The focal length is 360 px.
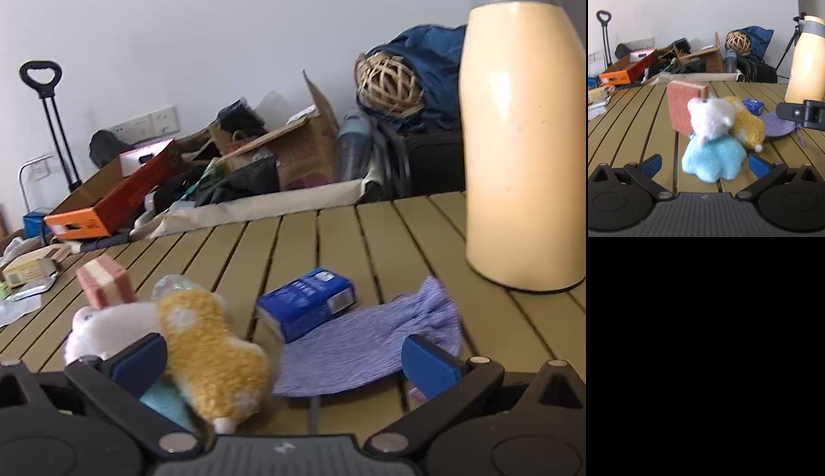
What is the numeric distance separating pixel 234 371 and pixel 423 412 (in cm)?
15.8

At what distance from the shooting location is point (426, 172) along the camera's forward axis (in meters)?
0.726

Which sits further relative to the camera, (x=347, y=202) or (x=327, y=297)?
(x=347, y=202)

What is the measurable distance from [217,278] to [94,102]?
1.034 meters

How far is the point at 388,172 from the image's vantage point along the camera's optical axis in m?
0.561

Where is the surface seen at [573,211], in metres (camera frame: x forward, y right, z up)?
(0.235, 0.236, 0.025)

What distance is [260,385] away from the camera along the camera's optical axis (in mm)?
208

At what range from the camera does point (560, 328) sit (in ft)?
0.732

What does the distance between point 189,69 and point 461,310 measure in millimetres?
1073

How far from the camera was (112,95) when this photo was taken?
41.97 inches

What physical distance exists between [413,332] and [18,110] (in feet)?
5.137

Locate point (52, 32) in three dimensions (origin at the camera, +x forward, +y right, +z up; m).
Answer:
(0.959, -0.890, 0.782)

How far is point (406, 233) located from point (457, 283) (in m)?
0.132

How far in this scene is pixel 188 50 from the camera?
1007mm

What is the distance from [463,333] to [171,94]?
1.111m

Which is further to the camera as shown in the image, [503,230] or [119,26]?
[119,26]

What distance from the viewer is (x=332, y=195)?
24.18 inches

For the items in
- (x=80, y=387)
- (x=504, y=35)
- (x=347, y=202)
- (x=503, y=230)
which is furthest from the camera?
(x=347, y=202)

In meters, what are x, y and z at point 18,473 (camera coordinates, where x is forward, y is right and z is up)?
(0.035, -0.044, -0.037)

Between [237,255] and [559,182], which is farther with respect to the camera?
[237,255]

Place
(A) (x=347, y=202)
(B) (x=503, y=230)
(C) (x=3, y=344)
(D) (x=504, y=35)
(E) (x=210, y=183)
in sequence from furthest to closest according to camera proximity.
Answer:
(E) (x=210, y=183) → (A) (x=347, y=202) → (C) (x=3, y=344) → (B) (x=503, y=230) → (D) (x=504, y=35)

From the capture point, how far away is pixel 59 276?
22.10 inches

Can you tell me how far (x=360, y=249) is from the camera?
0.428 meters
